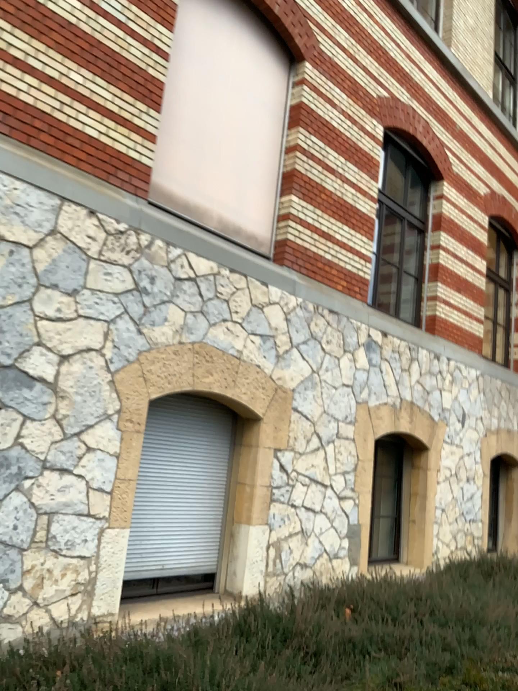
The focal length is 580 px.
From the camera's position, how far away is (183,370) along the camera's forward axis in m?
4.78

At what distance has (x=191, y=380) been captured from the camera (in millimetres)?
4812

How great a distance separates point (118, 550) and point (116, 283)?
2.00m

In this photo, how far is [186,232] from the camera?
16.3ft

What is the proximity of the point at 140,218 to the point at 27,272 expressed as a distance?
109cm

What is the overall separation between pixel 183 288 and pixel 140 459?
4.79 ft

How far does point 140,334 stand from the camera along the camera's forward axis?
14.9 feet

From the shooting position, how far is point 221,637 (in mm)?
3084

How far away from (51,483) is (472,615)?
9.89 feet

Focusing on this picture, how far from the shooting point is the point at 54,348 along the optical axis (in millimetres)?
3951

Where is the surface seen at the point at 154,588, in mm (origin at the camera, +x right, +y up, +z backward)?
(-888, -2133, -4918)

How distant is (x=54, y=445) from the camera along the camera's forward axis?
3.93 meters

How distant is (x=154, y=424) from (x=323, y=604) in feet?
6.51

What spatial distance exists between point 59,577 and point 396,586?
2518 millimetres

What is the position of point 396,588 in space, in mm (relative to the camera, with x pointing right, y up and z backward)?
(1061, -1916, -4418)

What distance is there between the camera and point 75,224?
13.7 ft

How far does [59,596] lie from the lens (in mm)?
3879

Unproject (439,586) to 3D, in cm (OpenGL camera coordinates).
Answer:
(144, -196, -457)
